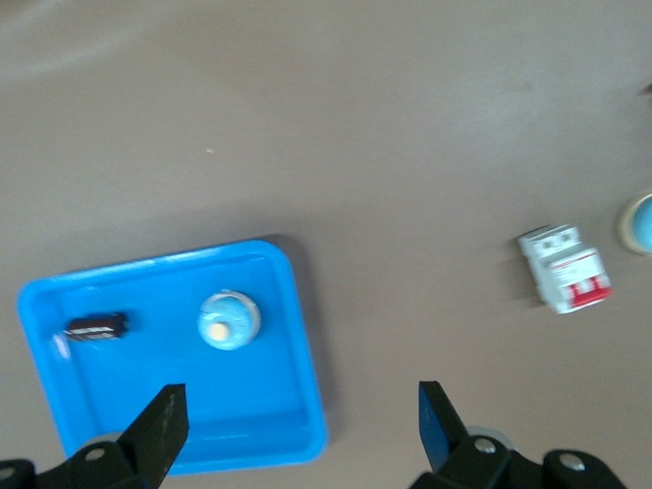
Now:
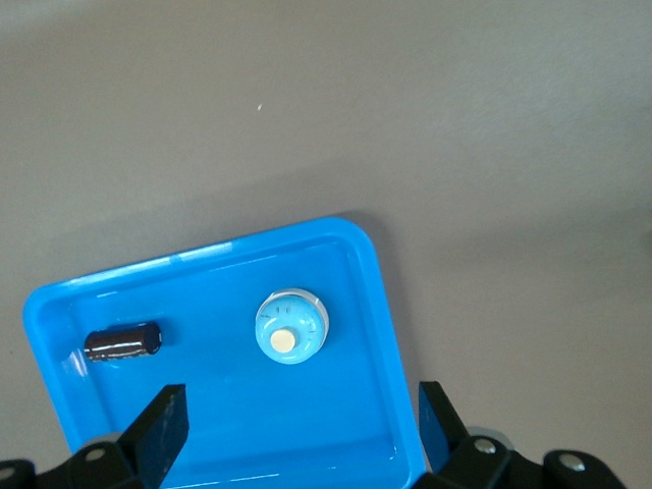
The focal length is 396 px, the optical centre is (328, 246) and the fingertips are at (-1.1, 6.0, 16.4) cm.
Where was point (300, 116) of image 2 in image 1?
[241, 160]
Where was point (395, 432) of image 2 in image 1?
[305, 407]
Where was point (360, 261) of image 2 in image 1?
[278, 274]
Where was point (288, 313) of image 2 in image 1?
[224, 311]
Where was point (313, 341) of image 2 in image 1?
[244, 333]
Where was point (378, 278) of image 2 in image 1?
[292, 288]
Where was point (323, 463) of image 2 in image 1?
[248, 429]
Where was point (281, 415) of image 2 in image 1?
[219, 390]
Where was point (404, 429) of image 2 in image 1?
[311, 404]
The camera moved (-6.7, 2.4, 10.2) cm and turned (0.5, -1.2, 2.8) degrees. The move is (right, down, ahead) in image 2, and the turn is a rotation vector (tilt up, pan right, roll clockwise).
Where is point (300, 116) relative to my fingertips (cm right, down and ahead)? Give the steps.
In image 1: (241, 160)
Lens distortion: small
Corrected for the turn = (241, 160) rotated by (-0.5, 1.2, -2.8) degrees = (246, 168)
Parallax in x = 246 − 300 = -54 px
Pixels from centre = 246 − 328 = -82 px
Depth = (focal length × move right − pixels from centre × move ahead) / parallax = (396 × (-6.7) − (-82) × 10.2) / (-54) = (-2653.2 − (-836.4)) / (-54) = -1816.8 / (-54) = 33.6 cm
Right of the camera = (x − centre x) × depth / focal length = (300 − 328) × 33.6 / 396 = -2.4 cm
Down from the camera = (y − centre y) × depth / focal length = (116 − 246) × 33.6 / 396 = -11.0 cm
Offset = (right, down, depth) − fingertips = (-2.4, -11.0, 33.6) − (-1.1, 6.0, 16.4) = (-1.3, -17.0, 17.2) cm
Between the fingers? no
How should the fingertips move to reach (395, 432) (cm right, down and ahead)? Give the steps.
In image 1: (305, 407)
Lens distortion: small
Corrected for the turn = (305, 407) rotated by (-0.5, 1.2, -2.8) degrees = (321, 412)
Parallax in x = 321 − 395 = -74 px
Pixels from centre = 321 − 328 = -7 px
Depth = (focal length × move right − pixels from centre × move ahead) / parallax = (396 × (-6.7) − (-7) × 10.2) / (-74) = (-2653.2 − (-71.4)) / (-74) = -2581.8 / (-74) = 34.9 cm
Right of the camera ≈ 6.0 cm
Down from the camera ≈ 16.6 cm
Offset = (right, down, depth) − fingertips = (6.0, 16.6, 34.9) − (-1.1, 6.0, 16.4) = (7.1, 10.6, 18.5) cm
Between the fingers? no
